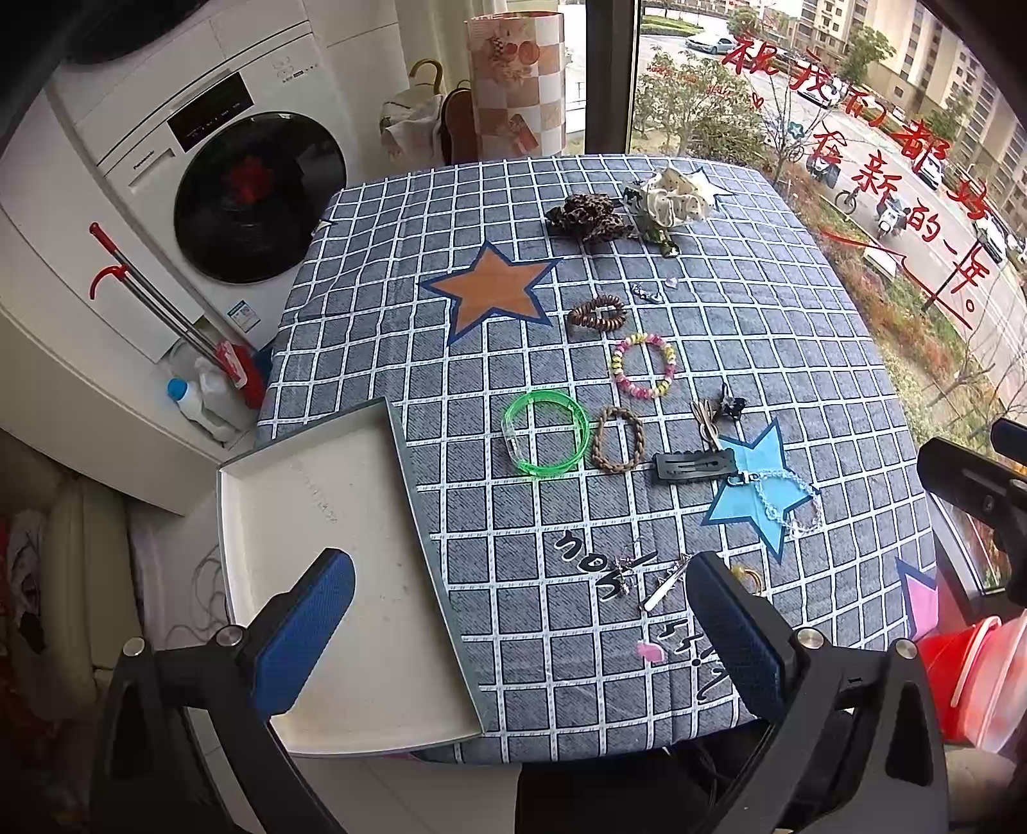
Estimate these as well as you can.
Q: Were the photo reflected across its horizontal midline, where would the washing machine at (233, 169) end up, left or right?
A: Left
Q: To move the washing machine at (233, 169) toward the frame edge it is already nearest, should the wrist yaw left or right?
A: Right
